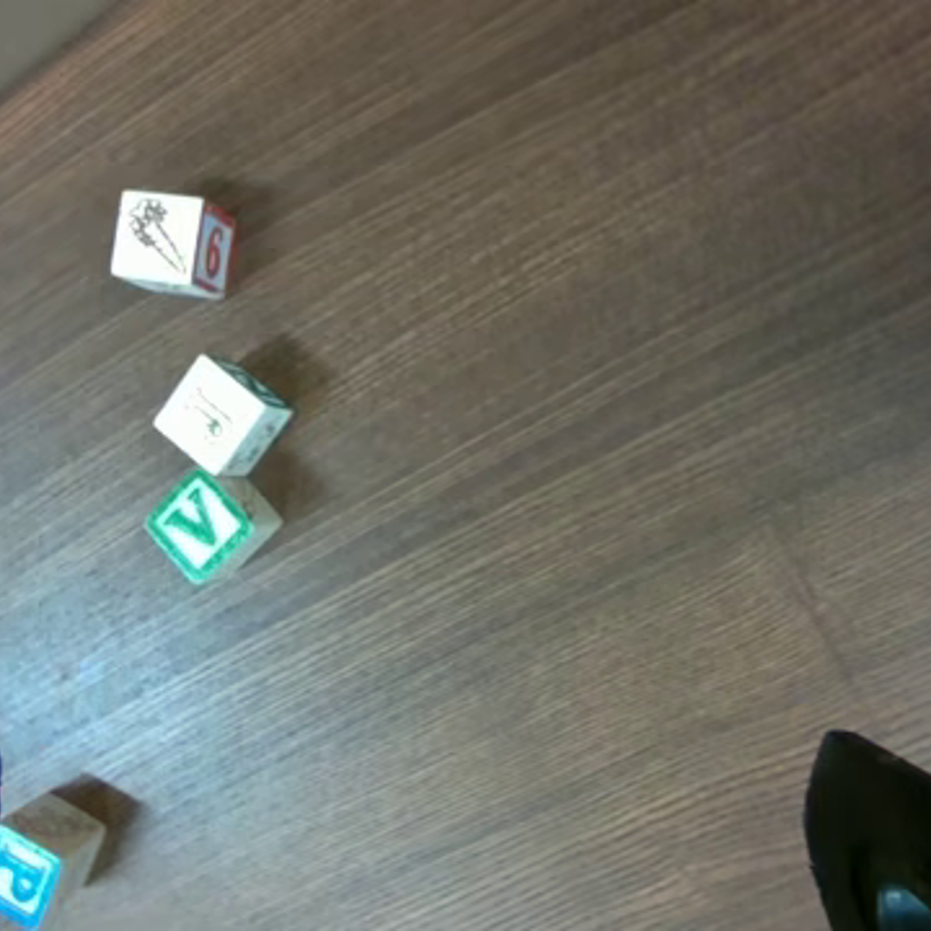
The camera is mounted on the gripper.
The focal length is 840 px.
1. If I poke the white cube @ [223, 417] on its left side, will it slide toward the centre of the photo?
yes
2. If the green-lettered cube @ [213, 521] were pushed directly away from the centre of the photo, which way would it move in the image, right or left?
left
